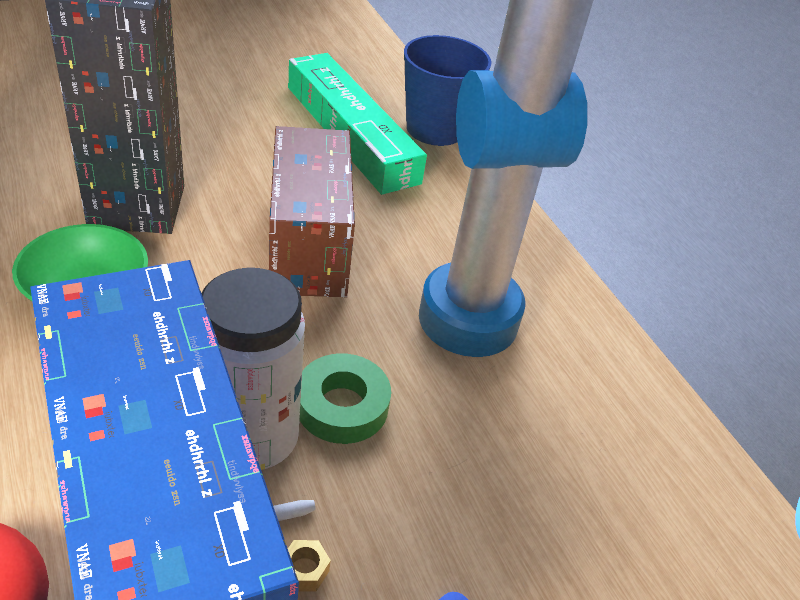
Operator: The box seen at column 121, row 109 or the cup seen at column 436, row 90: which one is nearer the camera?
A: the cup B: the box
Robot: B
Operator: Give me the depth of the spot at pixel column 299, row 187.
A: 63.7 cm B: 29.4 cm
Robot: A
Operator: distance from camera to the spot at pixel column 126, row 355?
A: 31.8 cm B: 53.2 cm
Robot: A
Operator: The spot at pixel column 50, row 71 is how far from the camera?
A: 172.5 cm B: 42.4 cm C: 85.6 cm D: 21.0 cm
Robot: C
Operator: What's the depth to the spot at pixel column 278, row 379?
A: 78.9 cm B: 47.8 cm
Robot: B
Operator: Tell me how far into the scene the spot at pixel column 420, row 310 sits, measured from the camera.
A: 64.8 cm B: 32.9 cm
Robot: A
